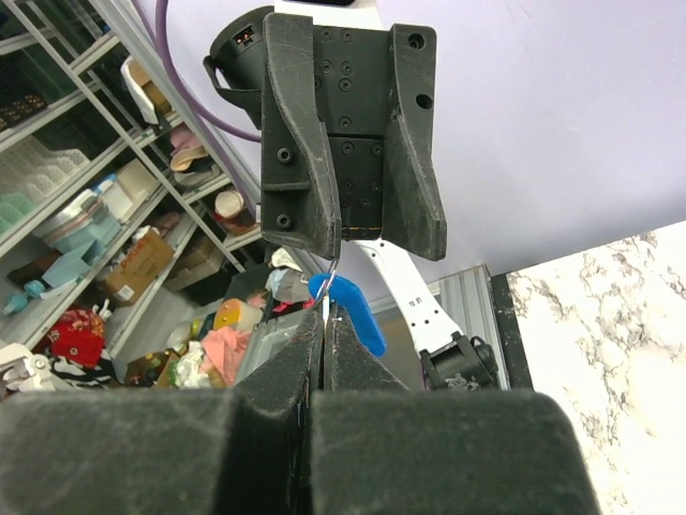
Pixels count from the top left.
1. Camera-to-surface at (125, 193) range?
2.34m.
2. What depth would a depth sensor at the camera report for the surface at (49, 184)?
2.10m.
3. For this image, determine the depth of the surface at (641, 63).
0.56m.
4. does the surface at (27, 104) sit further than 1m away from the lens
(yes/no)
Yes.
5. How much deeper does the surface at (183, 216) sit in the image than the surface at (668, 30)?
2.22m.
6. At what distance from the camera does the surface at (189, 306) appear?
3.00m.
